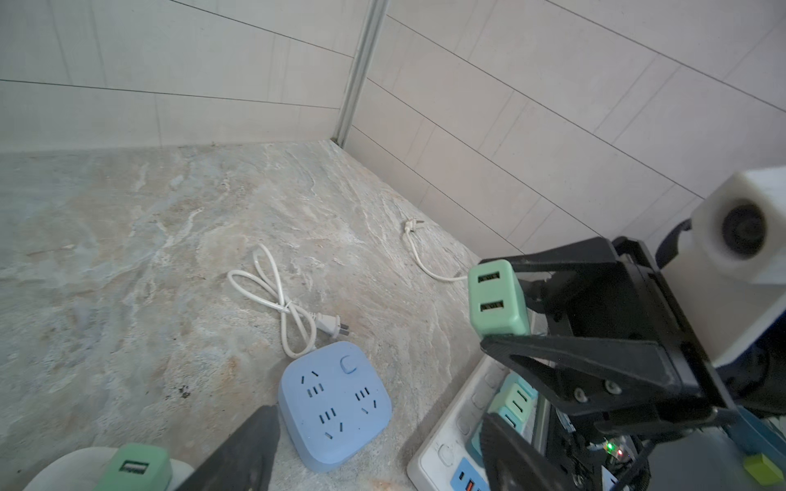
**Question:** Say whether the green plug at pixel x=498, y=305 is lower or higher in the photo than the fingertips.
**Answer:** The green plug at pixel x=498, y=305 is higher in the photo.

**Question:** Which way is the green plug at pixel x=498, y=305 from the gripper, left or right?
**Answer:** The lateral correction needed for the green plug at pixel x=498, y=305 is to the right.

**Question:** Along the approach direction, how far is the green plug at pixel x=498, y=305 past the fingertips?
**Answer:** In the pointing direction, the distance still to close between the jaws and the green plug at pixel x=498, y=305 is 64 mm.

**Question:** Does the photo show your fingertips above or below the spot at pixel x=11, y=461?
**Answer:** The fingertips appear above the spot at pixel x=11, y=461 in the photo.

